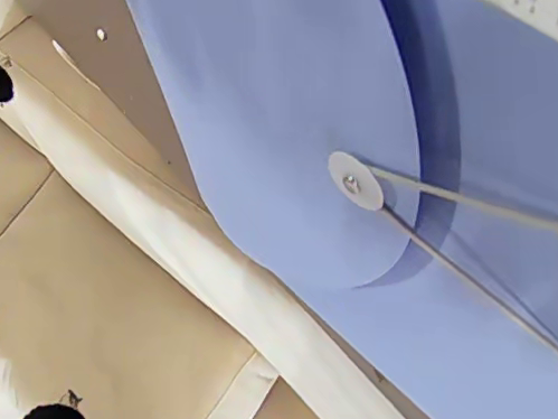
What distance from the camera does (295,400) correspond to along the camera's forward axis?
52.3 centimetres

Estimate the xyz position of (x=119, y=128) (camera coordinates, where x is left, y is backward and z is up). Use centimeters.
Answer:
(19.3, -72.6, 9.7)

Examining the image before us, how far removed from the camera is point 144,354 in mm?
571

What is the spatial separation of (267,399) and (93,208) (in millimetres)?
313

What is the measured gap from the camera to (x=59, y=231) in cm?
67.8

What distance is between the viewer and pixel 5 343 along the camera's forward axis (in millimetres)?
598

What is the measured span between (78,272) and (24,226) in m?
0.107

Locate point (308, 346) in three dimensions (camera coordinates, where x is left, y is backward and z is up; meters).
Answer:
(-0.025, -0.555, -0.124)

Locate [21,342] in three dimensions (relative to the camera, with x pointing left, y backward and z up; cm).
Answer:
(26.8, -59.5, -13.7)

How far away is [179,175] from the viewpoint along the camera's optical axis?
26.40 inches

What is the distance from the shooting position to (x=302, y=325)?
22.36 inches

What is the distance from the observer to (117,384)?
0.555m

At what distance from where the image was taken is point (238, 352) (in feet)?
1.839

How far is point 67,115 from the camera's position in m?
0.746
